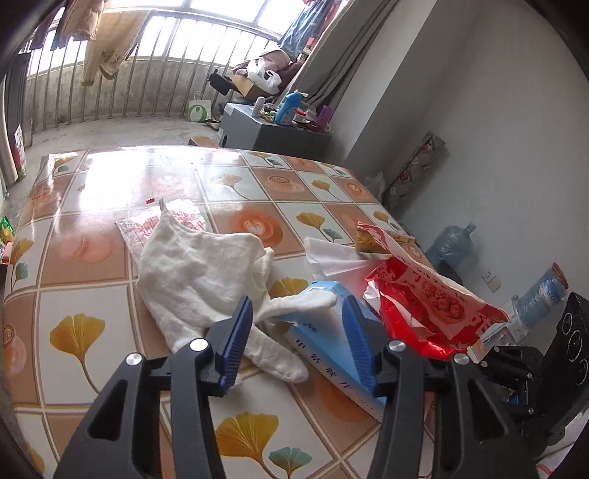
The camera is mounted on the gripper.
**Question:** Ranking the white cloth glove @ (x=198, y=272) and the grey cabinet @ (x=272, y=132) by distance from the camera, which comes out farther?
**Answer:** It's the grey cabinet.

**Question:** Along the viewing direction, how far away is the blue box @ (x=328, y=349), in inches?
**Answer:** The depth is 6.0 inches.

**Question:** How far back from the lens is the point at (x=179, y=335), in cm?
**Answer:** Close to 13.7 centimetres.

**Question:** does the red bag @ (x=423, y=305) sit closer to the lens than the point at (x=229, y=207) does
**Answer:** yes

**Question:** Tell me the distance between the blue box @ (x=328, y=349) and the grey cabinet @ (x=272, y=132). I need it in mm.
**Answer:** 1021 millimetres

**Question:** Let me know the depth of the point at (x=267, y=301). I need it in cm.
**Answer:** It's roughly 17.9 centimetres from the lens.

